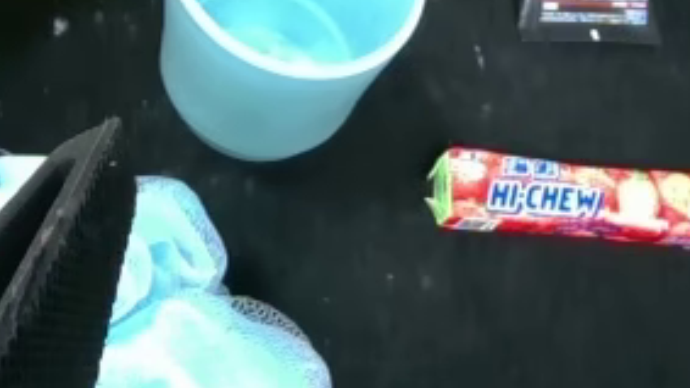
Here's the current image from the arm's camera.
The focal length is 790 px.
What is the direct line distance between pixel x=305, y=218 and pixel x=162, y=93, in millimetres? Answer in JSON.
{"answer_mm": 74}

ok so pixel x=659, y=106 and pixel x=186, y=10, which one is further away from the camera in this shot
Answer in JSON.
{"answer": "pixel x=659, y=106"}

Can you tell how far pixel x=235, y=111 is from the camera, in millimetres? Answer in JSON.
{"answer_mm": 258}

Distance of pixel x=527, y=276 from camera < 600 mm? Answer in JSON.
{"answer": true}

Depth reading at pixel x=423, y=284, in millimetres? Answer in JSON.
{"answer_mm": 308}

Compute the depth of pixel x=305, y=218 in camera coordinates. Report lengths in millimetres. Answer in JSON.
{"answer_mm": 305}

